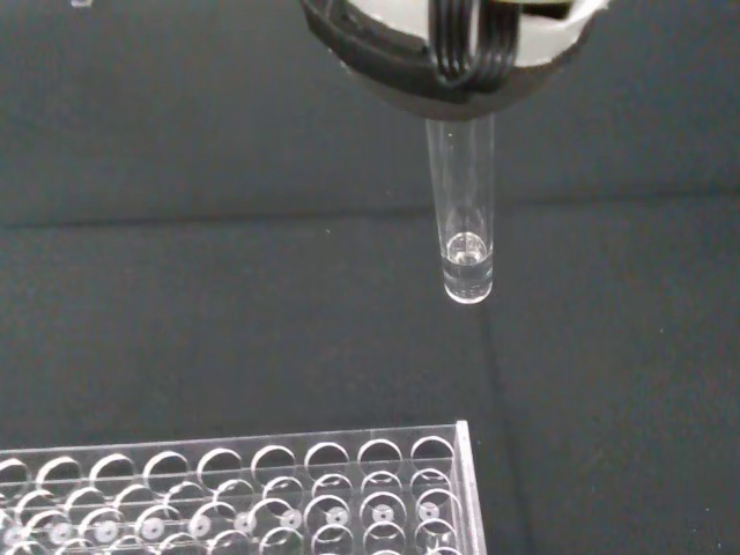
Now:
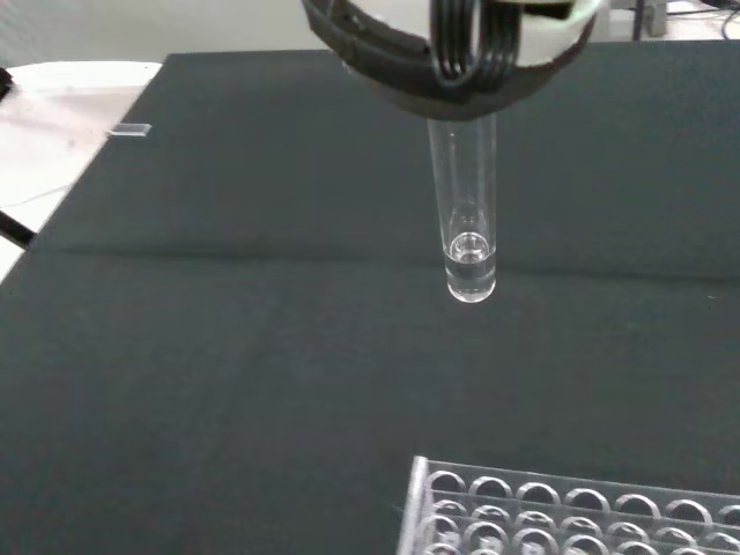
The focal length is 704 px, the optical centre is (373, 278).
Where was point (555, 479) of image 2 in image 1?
[132, 449]
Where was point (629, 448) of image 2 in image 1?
[218, 401]
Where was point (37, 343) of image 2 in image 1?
out of view
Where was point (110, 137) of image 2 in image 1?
out of view
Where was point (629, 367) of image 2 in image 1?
[231, 316]
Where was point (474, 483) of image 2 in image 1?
[38, 470]
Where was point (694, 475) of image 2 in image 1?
[278, 420]
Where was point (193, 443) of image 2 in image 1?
out of view
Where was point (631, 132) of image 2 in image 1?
[269, 72]
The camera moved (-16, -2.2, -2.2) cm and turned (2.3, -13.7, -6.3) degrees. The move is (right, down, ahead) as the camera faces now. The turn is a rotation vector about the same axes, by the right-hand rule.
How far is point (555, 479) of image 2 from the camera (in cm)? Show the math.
Same point in image 1: (132, 449)
Lens distortion: small
With the camera's turn undone = (132, 449) rotated by (-2.3, 13.7, 6.3) degrees = (290, 452)
Parallax in x = 290 − 555 = -265 px
Pixels from centre = 290 − 373 = -83 px
Depth = (focal length × move right − pixels from centre × move ahead) / parallax = (704 × (-16) − (-83) × (-2.2)) / (-265) = (-11264 − 182.6) / (-265) = -11446.6 / (-265) = 43.2 cm
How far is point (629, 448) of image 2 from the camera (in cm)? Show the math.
Same point in image 1: (218, 401)
Lens distortion: small
With the camera's turn undone = (218, 401) rotated by (-2.3, 13.7, 6.3) degrees = (374, 419)
Parallax in x = 374 − 629 = -255 px
Pixels from centre = 374 − 373 = 1 px
Depth = (focal length × move right − pixels from centre × move ahead) / parallax = (704 × (-16) − 1 × (-2.2)) / (-255) = (-11264 − (-2.2)) / (-255) = -11261.8 / (-255) = 44.2 cm
